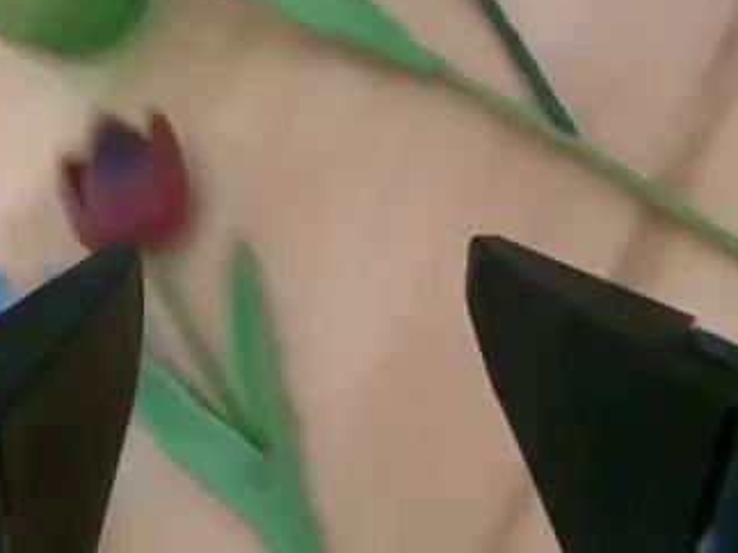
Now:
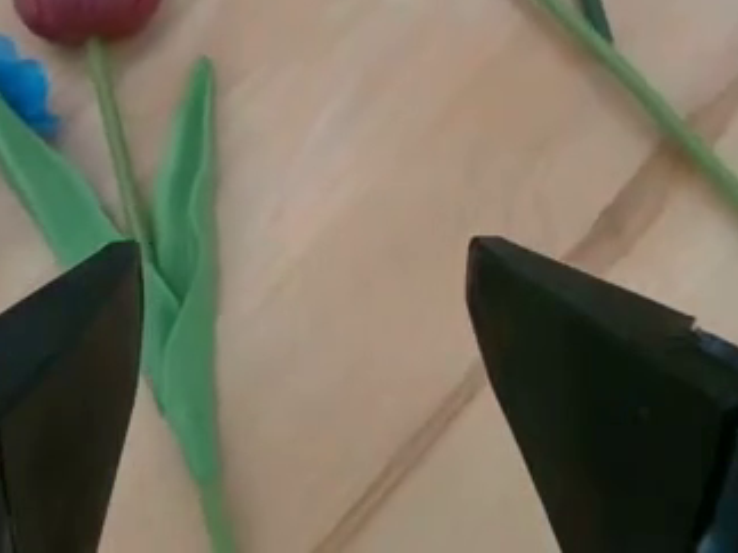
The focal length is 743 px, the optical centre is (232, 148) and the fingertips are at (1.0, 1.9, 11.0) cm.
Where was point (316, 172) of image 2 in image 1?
[354, 313]
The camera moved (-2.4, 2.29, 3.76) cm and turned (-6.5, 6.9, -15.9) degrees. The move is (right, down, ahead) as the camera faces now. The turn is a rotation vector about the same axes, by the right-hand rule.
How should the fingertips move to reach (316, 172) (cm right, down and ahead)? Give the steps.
In image 1: (354, 313)
Lens distortion: small
Corrected for the turn = (354, 313) rotated by (6.5, -6.9, 15.9) degrees = (226, 240)
Shift in x = 226 - 316 = -90 px
Pixels from centre = 226 - 232 = -6 px
Depth = (focal length * move right - pixels from centre * move ahead) / shift = (743 * (-2.4) - (-6) * 3.76) / (-90) = (-1783.2 - (-22.56)) / (-90) = -1760.64 / (-90) = 19.6 cm
Right of the camera = (x - centre x) * depth / focal length = (316 - 232) * 19.6 / 743 = 2.2 cm
Down from the camera = (y - centre y) * depth / focal length = (172 - 148) * 19.6 / 743 = 0.6 cm
From the fingertips = (right, down, depth) - fingertips = (2.2, 0.6, 19.6) - (1.0, 1.9, 11.0) = (1.2, -1.3, 8.6) cm
If I closed now, would that point be between the fingertips? no
